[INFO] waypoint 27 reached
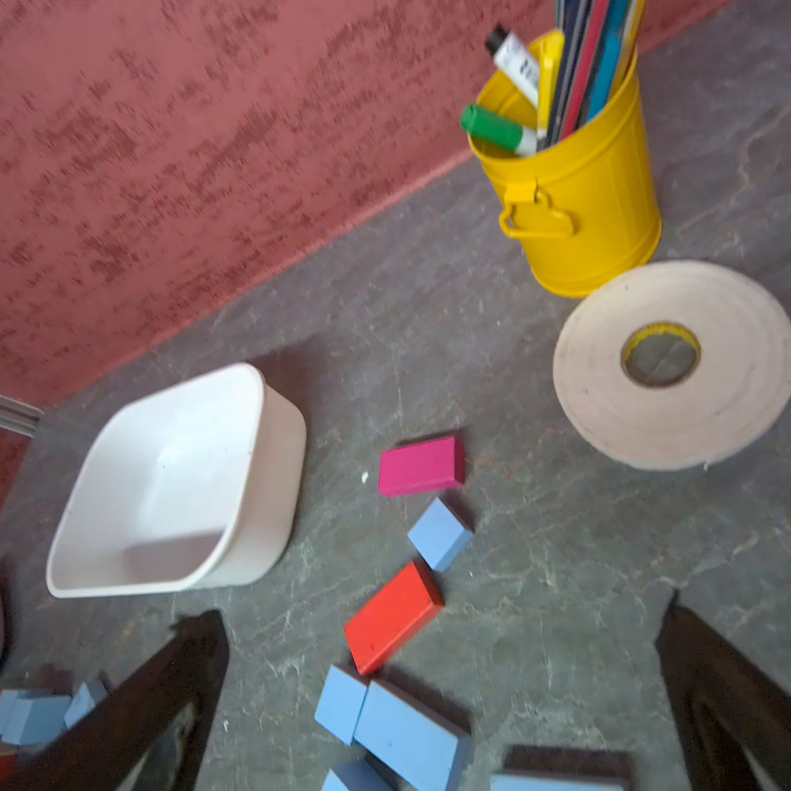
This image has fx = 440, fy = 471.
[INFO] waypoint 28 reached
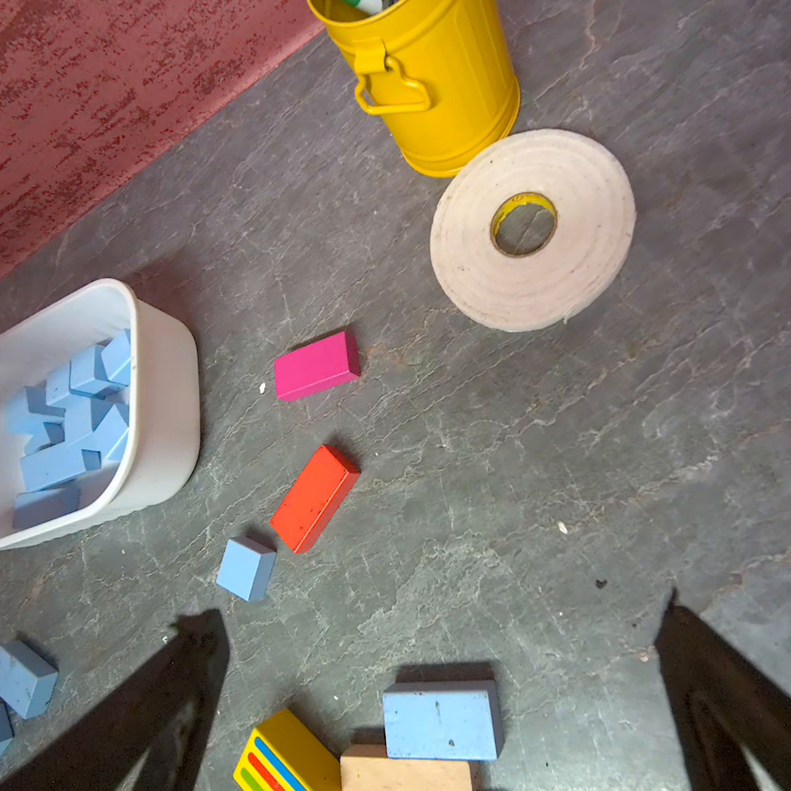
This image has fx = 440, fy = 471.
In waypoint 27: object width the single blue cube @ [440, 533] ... 1.2 inches
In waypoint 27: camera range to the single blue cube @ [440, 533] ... 10.7 inches
